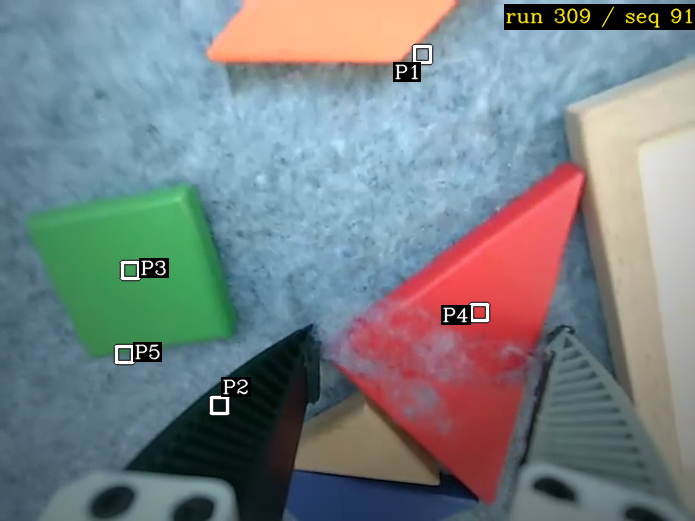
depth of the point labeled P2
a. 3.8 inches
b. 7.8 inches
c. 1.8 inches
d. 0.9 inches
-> a.
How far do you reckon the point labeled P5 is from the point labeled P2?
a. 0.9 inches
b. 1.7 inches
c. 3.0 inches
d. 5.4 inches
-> b.
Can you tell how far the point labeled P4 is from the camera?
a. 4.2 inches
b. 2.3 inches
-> a.
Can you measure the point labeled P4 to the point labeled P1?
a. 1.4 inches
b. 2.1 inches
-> b.
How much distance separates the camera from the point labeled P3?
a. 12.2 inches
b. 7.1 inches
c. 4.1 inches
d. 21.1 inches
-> c.
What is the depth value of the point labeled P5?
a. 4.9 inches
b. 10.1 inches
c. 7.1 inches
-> a.
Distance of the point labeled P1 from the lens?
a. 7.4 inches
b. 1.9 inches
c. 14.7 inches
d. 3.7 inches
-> d.
